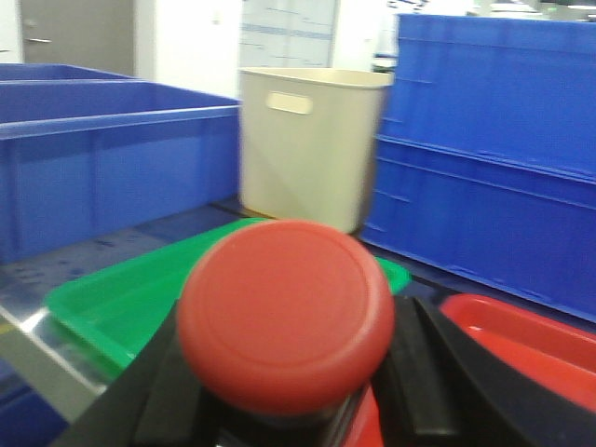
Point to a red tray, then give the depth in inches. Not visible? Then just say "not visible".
(521, 334), 19.2 inches
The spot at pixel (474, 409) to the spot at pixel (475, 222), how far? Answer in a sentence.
The direct distance between the spot at pixel (474, 409) and the spot at pixel (475, 222) works out to 22.0 inches.
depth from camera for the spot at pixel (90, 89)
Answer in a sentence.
The distance from the camera to the spot at pixel (90, 89) is 36.0 inches.
